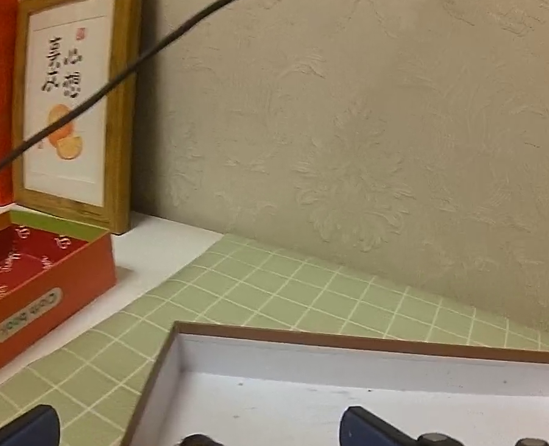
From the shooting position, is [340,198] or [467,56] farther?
[340,198]

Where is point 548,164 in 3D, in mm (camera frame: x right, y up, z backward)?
(266, 68, -381)

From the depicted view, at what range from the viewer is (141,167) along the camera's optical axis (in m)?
0.607

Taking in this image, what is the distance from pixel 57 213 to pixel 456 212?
0.514 metres

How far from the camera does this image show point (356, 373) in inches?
12.22

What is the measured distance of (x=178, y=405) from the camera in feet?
0.938

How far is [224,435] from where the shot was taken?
264 mm

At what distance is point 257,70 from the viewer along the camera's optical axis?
489 mm

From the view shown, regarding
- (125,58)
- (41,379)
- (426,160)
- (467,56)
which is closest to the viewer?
(41,379)

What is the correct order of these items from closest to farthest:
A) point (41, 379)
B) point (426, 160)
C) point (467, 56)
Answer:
point (41, 379)
point (467, 56)
point (426, 160)

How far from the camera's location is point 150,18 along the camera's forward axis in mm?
523

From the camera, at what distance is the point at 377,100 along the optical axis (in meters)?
0.444

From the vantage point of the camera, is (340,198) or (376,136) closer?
(376,136)

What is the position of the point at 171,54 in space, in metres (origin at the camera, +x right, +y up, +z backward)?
(-0.120, 0.214, -0.529)

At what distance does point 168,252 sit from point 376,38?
323 millimetres

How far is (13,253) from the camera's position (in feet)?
1.536

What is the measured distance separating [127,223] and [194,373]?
0.939 feet

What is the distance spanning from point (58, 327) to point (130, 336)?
70mm

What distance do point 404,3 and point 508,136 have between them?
0.522 feet

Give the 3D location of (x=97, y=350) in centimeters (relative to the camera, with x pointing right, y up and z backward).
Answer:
(-14.1, -10.0, -33.3)

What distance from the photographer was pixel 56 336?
1.135ft

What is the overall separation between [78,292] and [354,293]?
0.260m

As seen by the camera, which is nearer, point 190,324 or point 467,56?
point 190,324
